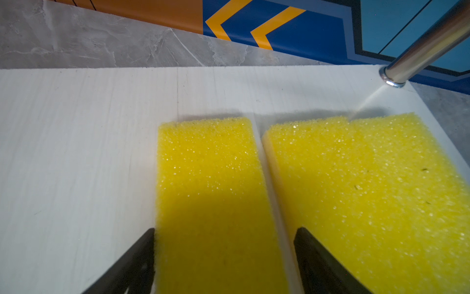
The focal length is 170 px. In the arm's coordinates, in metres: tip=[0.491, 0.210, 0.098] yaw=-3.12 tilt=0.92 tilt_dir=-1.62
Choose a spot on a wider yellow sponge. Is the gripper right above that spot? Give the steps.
Wider yellow sponge: at (369, 190)
Spot straight below the gripper: (227, 236)
Error right in the picture ≈ 0.097 m
Error up in the picture ≈ 0.026 m
Picture right, in the arm's axes = (cos(yaw), sin(yaw)) = (cos(-3.12), sin(-3.12)) = (-1.000, -0.022)
Picture up, in the arm's axes = (-sin(yaw), cos(yaw)) = (0.022, -1.000)
Move = error right · picture right + error up · picture up = 0.097 · (-1.000, -0.022) + 0.026 · (0.022, -1.000) = (-0.096, -0.028) m
New position = tip + move = (0.491, 0.210) + (-0.096, -0.028) = (0.395, 0.182) m
Length of the move = √((-0.096)² + (-0.028)²) = 0.100 m
Lined up (within 0.02 m)? 0.100 ≥ 0.02, so no
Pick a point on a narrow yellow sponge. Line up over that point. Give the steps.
Narrow yellow sponge: at (211, 178)
Spot straight below the gripper: (227, 236)
Error right in the picture ≈ -0.010 m
Error up in the picture ≈ 0.031 m
Picture right, in the arm's axes = (cos(yaw), sin(yaw)) = (cos(-3.12), sin(-3.12)) = (-1.000, -0.022)
Picture up, in the arm's axes = (-sin(yaw), cos(yaw)) = (0.022, -1.000)
Move = error right · picture right + error up · picture up = -0.010 · (-1.000, -0.022) + 0.031 · (0.022, -1.000) = (0.011, -0.031) m
New position = tip + move = (0.491, 0.210) + (0.011, -0.031) = (0.502, 0.179) m
Length of the move = √(0.011² + (-0.031)²) = 0.033 m
Already lined up (within 0.02 m)? 0.033 ≥ 0.02, so no
